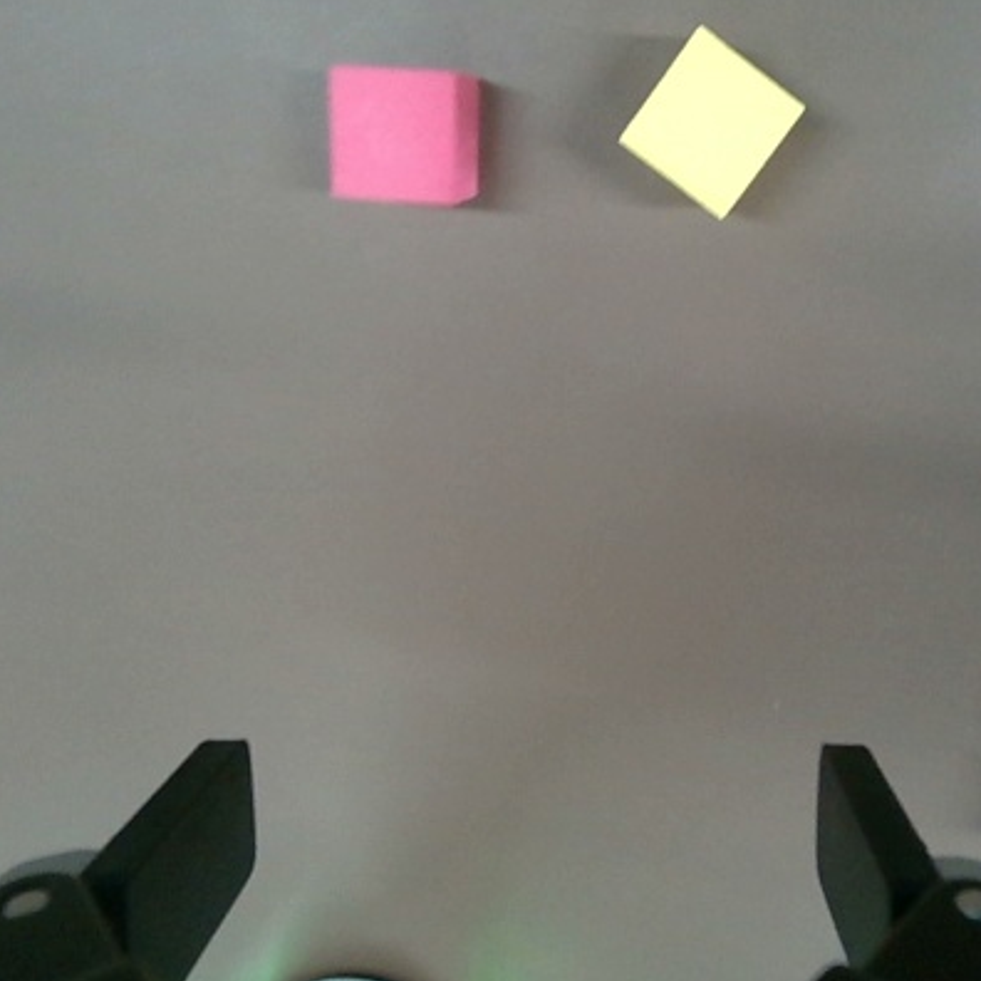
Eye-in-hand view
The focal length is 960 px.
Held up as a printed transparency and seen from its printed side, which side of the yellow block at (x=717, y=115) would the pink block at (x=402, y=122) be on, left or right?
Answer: left
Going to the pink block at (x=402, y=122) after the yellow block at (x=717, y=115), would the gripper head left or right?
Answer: left
